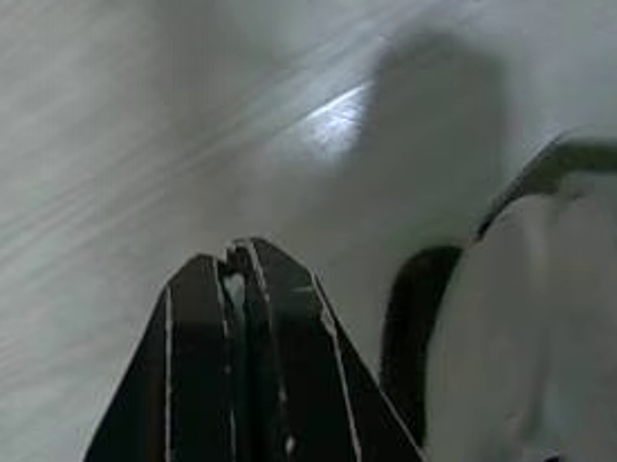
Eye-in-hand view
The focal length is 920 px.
Are the camera and point (335, 128) separated by more than 1000 millimeters?
A: Yes
B: No
B
Can you tell me which is farther away, point (472, 86) or point (312, 440)?
A: point (312, 440)
B: point (472, 86)
B
Point (335, 128) is how far from point (494, 19)?
A: 53 millimeters
B: 25 millimeters
C: 115 millimeters
D: 247 millimeters
C
please estimate depth for point (1, 171)
A: 577 millimeters
B: 2430 millimeters
C: 4989 millimeters
D: 1184 millimeters
A
Which sits closer to the camera, point (252, 272) or point (494, 19), in this frame?
A: point (494, 19)
B: point (252, 272)
B
So how far away from us is point (178, 431) in this picture?
A: 52 millimeters
B: 113 millimeters
C: 76 millimeters
C
